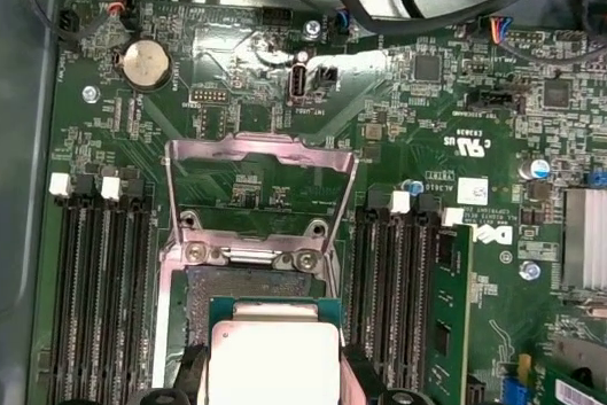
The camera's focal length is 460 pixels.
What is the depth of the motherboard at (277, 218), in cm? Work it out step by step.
Real size ≈ 22.9 cm
Opposite edges: (45, 207), (586, 233)
Apparent size = √((586 − 45)² + (233 − 207)²) = 542 px
Depth = focal length × real size ÷ apparent size = 460 × 22.9 ÷ 542 = 19.4 cm
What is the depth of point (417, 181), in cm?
19.1
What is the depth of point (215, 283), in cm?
19.1
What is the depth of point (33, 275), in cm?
19.1
